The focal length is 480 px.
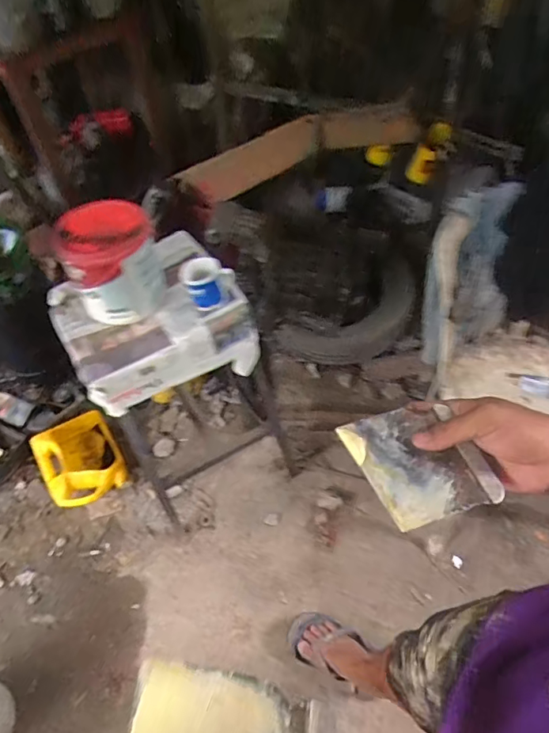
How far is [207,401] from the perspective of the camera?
1748 millimetres

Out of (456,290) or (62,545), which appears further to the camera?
(62,545)

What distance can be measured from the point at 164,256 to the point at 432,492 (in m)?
0.89

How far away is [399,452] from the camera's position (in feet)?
1.41

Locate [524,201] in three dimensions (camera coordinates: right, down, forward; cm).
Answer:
(53.3, -35.2, 103.5)

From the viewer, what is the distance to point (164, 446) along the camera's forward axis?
1646 mm

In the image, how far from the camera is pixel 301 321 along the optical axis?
1.73 metres

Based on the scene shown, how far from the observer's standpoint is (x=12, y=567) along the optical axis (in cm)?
142.5

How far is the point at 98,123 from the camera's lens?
1.94m

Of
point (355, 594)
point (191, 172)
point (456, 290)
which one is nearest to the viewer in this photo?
point (456, 290)

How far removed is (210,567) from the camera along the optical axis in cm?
139.6

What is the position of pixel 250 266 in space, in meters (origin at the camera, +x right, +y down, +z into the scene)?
(-0.081, -0.336, 1.626)

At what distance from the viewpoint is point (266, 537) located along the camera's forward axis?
56.82 inches

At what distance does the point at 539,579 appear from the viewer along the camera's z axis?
4.136 ft

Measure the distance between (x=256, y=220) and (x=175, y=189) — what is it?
0.77m

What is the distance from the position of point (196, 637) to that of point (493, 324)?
1.14 meters

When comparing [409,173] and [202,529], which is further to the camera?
[409,173]

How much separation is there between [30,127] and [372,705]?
7.307ft

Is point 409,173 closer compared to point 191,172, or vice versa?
point 409,173

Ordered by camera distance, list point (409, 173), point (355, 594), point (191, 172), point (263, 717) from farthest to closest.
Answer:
point (191, 172) → point (409, 173) → point (355, 594) → point (263, 717)

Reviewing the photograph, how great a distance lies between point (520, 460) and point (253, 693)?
27.6 cm

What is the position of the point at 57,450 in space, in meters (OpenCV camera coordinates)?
(-0.709, 0.275, 1.583)

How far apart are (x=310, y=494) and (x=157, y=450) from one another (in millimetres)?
536
